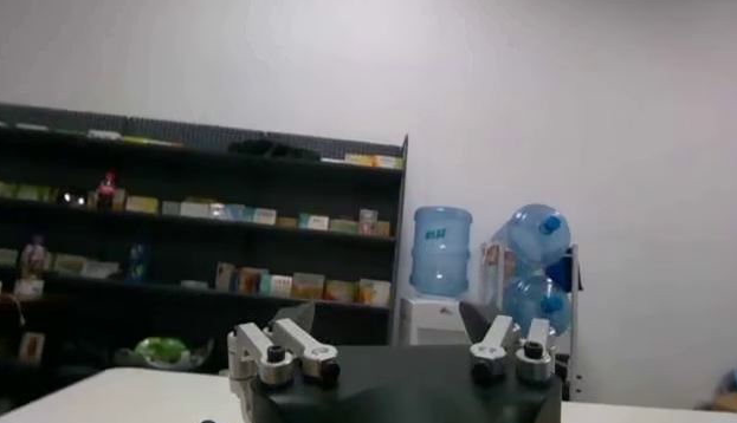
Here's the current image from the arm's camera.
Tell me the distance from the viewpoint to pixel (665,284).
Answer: 204 cm
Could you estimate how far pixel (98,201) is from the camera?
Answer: 175 cm
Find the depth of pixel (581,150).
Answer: 212 cm
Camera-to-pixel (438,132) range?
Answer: 210 cm
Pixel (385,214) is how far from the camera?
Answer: 202 cm
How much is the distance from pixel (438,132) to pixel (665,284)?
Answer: 147 cm
